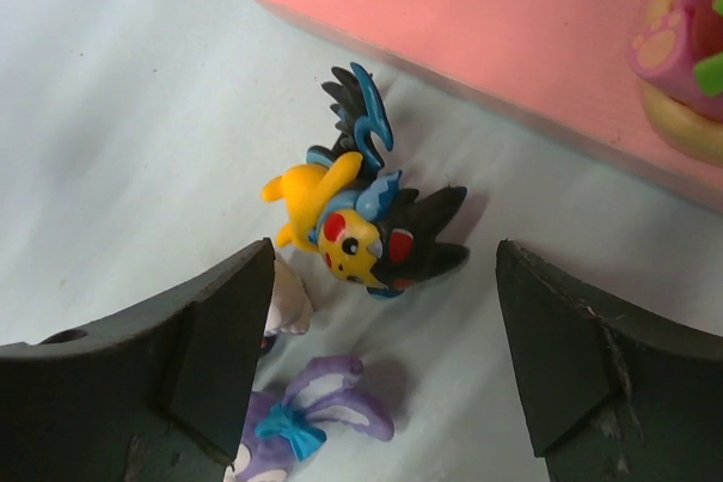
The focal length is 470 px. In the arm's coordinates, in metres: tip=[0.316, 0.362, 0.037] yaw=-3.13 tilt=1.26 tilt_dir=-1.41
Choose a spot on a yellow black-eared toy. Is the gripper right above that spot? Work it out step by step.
Yellow black-eared toy: at (371, 227)
Spot straight below the gripper: (384, 251)
Error right in the picture ≈ 0.005 m (as if seen from straight overhead; perspective puts the point's pixel left of the landing spot)
Error up in the picture ≈ 0.002 m
Picture right, in the arm's axes = (cos(yaw), sin(yaw)) = (cos(-3.13), sin(-3.13)) = (-1.000, -0.012)
Picture up, in the arm's axes = (-sin(yaw), cos(yaw)) = (0.012, -1.000)
Move = error right · picture right + error up · picture up = 0.005 · (-1.000, -0.012) + 0.002 · (0.012, -1.000) = (-0.005, -0.002) m
New position = tip + move = (0.316, 0.362) + (-0.005, -0.002) = (0.311, 0.360) m
Length of the move = √((-0.005)² + (-0.002)²) = 0.005 m
Lined up (within 0.02 m)? 0.005 < 0.02, so yes
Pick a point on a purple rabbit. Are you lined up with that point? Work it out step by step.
Purple rabbit: at (282, 434)
Spot straight below the gripper: (384, 251)
Error right in the picture ≈ -0.035 m
Error up in the picture ≈ -0.056 m
Picture right, in the arm's axes = (cos(yaw), sin(yaw)) = (cos(-3.13), sin(-3.13)) = (-1.000, -0.012)
Picture up, in the arm's axes = (-sin(yaw), cos(yaw)) = (0.012, -1.000)
Move = error right · picture right + error up · picture up = -0.035 · (-1.000, -0.012) + (-0.056) · (0.012, -1.000) = (0.034, 0.056) m
New position = tip + move = (0.316, 0.362) + (0.034, 0.056) = (0.350, 0.418) m
Length of the move = √(0.034² + 0.056²) = 0.066 m
Lined up (within 0.02 m)? 0.066 ≥ 0.02, so no
